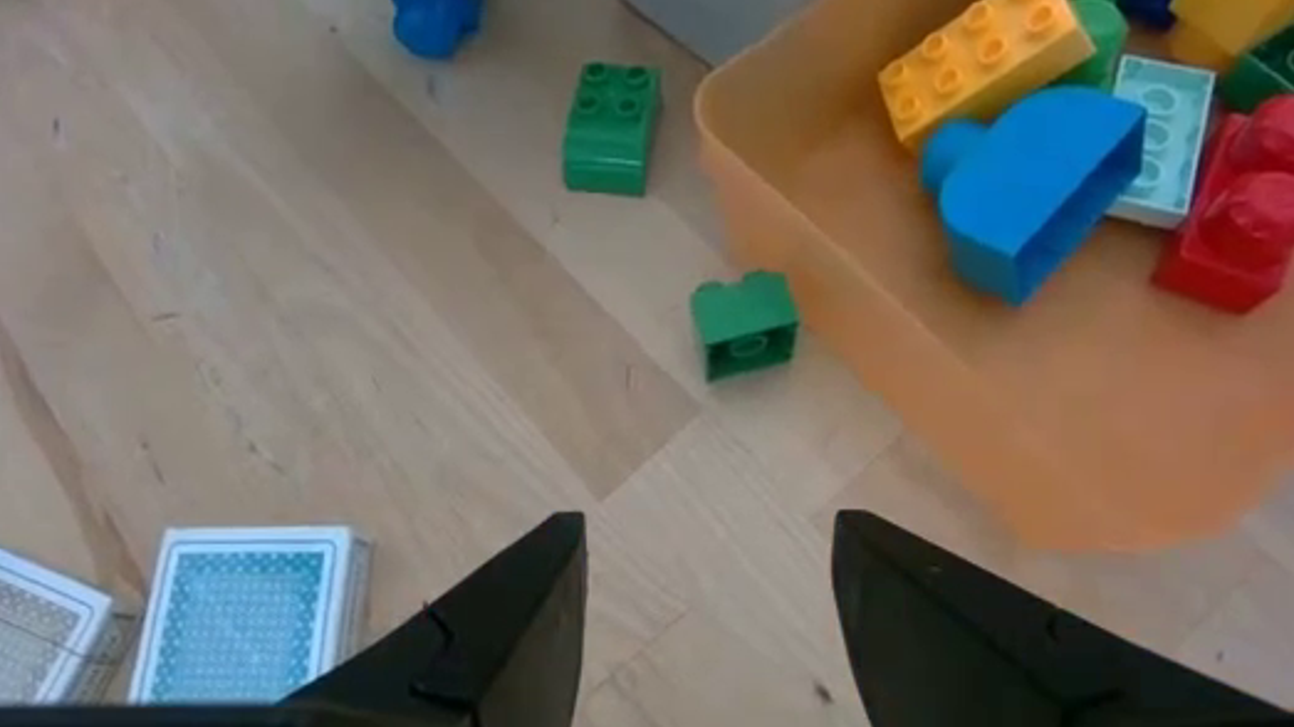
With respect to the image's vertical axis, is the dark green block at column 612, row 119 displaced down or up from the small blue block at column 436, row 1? down
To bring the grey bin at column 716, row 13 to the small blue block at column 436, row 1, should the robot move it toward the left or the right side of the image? left
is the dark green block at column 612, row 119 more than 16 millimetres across yes
